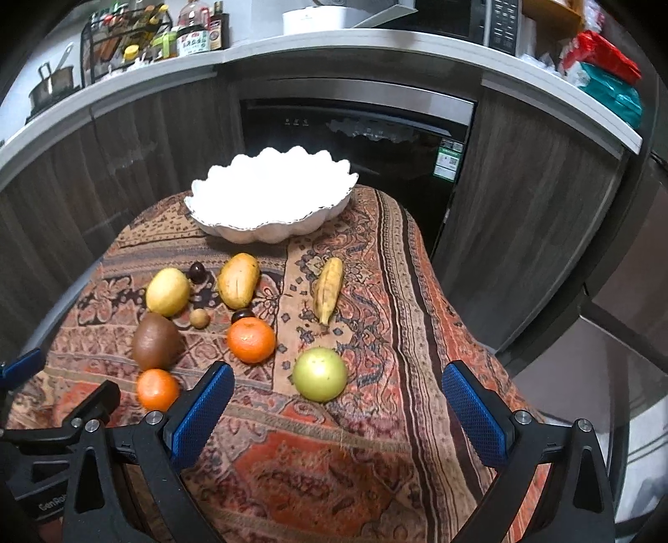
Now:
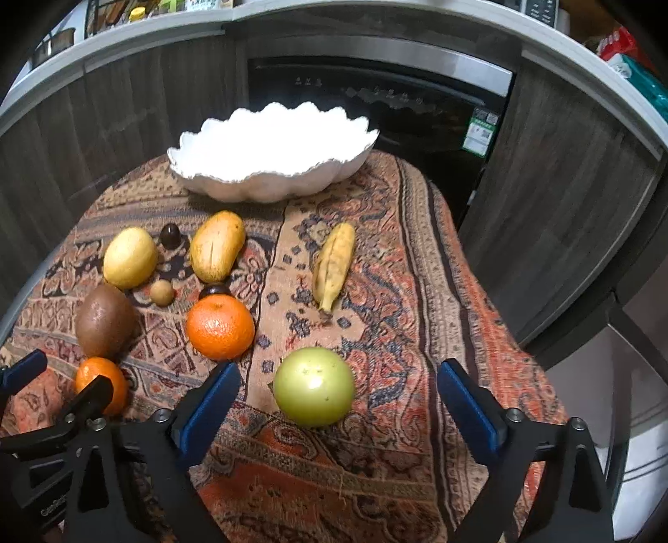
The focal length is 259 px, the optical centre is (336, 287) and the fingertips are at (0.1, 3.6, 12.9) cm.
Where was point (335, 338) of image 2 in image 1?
[332, 342]
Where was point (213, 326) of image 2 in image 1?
[249, 338]
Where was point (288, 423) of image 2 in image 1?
[303, 401]
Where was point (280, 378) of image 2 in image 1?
[297, 369]
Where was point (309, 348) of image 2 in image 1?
[315, 349]
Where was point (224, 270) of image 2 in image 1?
[247, 298]
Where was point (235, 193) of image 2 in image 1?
[247, 237]
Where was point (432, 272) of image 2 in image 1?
[403, 290]
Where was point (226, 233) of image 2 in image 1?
[246, 271]
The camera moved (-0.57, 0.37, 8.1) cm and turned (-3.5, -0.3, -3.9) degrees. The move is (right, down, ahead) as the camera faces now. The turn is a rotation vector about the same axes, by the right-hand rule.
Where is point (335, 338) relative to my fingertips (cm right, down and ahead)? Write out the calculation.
In image 1: (332, 342)
Lens distortion: too large to triangulate
Depth by eye ≈ 18.5 cm
Right of the camera = (x - centre x) * depth / focal length = (335 - 336) * 18.5 / 259 = -0.1 cm
Down from the camera = (y - centre y) * depth / focal length = (338 - 287) * 18.5 / 259 = 3.6 cm
From the fingertips = (right, down, depth) - fingertips = (-0.1, 3.6, 18.5) - (0.1, 3.6, 12.9) = (-0.2, 0.0, 5.6) cm
Between the fingers? no
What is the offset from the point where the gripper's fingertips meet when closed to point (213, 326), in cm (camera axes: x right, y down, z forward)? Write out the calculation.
In image 1: (249, 338)
Lens distortion: too large to triangulate
Depth by eye ≈ 14.7 cm
Right of the camera ≈ -7.7 cm
Down from the camera ≈ 2.4 cm
From the fingertips = (right, down, depth) - fingertips = (-7.7, 2.4, 14.7) - (0.1, 3.6, 12.9) = (-7.8, -1.2, 1.8) cm
Between the fingers? no
